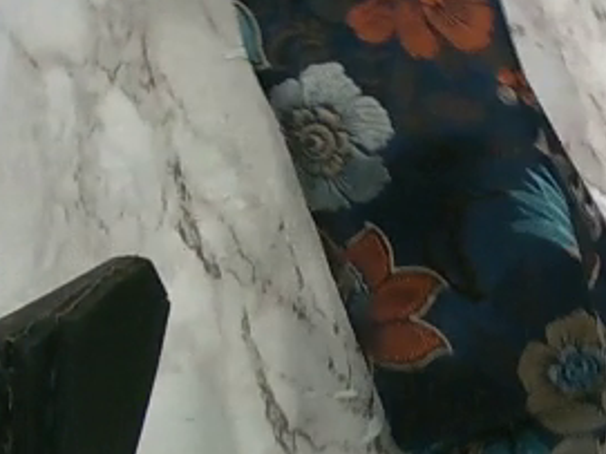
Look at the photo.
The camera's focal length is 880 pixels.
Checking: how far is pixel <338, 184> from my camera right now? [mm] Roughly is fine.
Approx. 154 mm.

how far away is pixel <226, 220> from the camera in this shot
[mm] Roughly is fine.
Approx. 213 mm.

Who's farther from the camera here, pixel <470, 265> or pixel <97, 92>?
Pixel <97, 92>.

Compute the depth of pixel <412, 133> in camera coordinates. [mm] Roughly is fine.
Approx. 149 mm.

